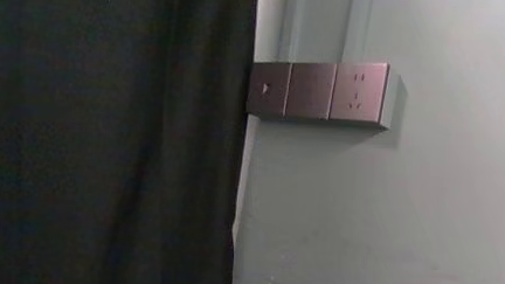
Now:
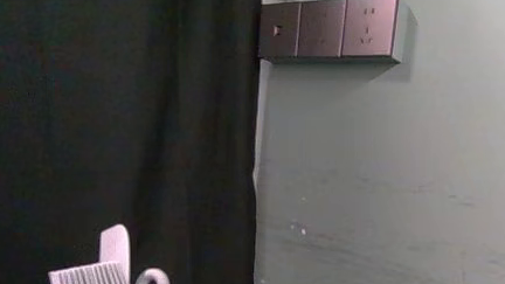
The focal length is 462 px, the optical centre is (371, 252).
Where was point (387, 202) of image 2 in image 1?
[368, 268]
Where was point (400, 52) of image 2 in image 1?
[388, 119]
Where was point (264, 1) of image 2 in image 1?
[256, 59]
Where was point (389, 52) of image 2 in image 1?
[377, 118]
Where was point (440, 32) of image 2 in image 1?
[429, 102]
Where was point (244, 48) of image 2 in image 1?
[233, 103]
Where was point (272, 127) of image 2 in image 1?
[256, 182]
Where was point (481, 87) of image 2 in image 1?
[467, 159]
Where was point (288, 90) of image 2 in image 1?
[274, 146]
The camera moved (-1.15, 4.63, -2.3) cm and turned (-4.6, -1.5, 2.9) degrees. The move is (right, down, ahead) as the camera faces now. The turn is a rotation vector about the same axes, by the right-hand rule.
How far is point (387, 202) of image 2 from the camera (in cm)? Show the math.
In image 1: (368, 268)
Lens distortion: small
With the camera's turn undone = (368, 268) rotated by (4.6, 1.5, -2.9) degrees = (380, 231)
Parallax in y = 231 - 202 = 29 px
Pixels from centre = 231 - 252 = -21 px
Depth = (focal length * move down - pixels from centre * move ahead) / parallax = (462 * 4.63 - (-21) * (-2.3)) / 29 = (2139.06 - 48.3) / 29 = 2090.76 / 29 = 72.1 cm
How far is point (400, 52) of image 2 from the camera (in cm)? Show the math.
In image 1: (388, 119)
Lens distortion: small
With the camera's turn undone = (388, 119) rotated by (4.6, 1.5, -2.9) degrees = (393, 77)
Parallax in y = 77 - 52 = 25 px
Pixels from centre = 77 - 252 = -175 px
Depth = (focal length * move down - pixels from centre * move ahead) / parallax = (462 * 4.63 - (-175) * (-2.3)) / 25 = (2139.06 - 402.5) / 25 = 1736.56 / 25 = 69.5 cm
